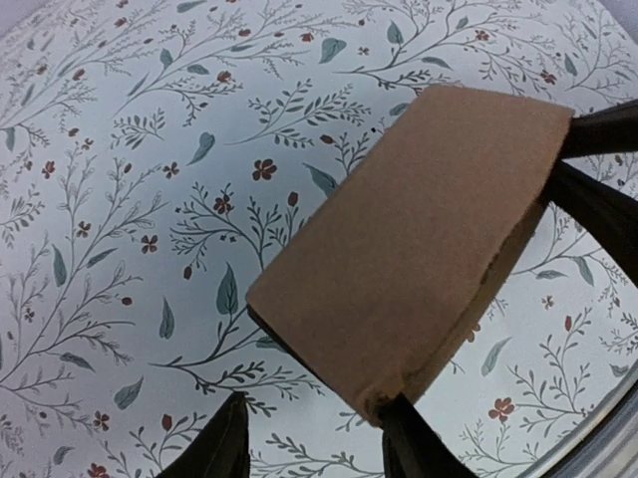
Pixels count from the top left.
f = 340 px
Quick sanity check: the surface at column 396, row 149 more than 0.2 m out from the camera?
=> Nope
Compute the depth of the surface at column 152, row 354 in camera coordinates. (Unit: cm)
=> The surface at column 152, row 354 sits about 19.4 cm away.
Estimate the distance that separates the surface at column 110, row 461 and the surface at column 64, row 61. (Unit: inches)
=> It comes to 15.0 in.
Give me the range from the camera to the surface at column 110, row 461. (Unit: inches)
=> Looks like 6.8 in.
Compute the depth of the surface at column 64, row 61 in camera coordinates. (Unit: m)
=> The camera is 0.263 m from the surface at column 64, row 61.
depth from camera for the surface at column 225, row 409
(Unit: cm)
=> 7.9 cm.
